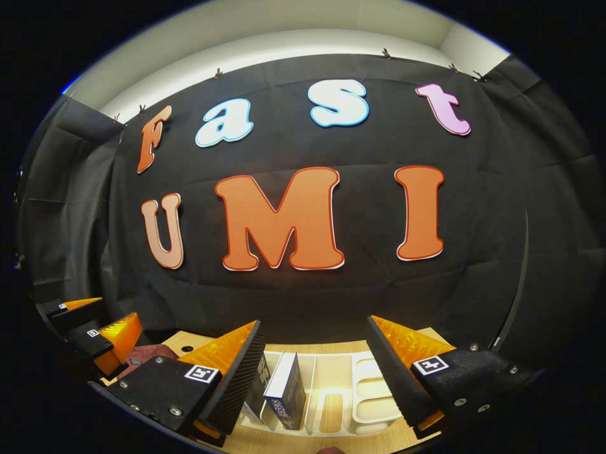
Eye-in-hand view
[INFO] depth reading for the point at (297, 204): 52 centimeters
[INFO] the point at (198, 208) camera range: 57 centimeters
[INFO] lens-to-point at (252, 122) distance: 55 centimeters
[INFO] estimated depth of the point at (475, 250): 49 centimeters
